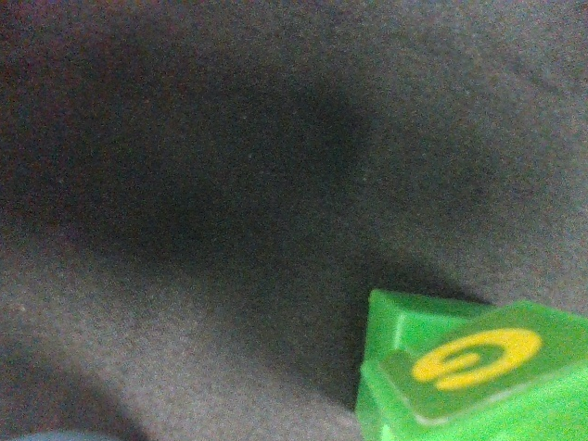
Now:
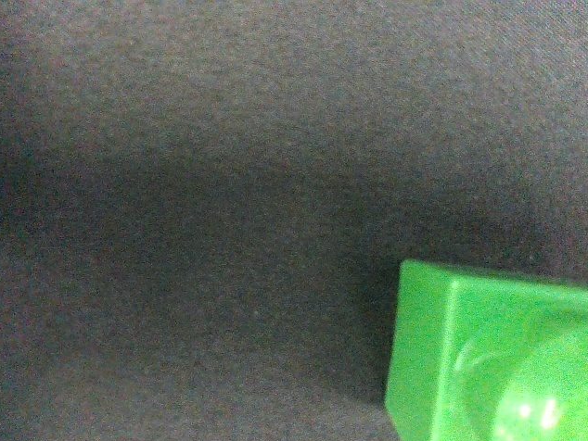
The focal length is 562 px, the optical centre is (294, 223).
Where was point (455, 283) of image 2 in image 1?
moved
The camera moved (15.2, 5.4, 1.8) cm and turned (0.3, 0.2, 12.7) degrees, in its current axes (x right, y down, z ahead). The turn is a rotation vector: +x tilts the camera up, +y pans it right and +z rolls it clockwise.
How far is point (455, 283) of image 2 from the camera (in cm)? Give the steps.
In image 1: it moved, so can't triangulate
Depth: about 8.0 cm
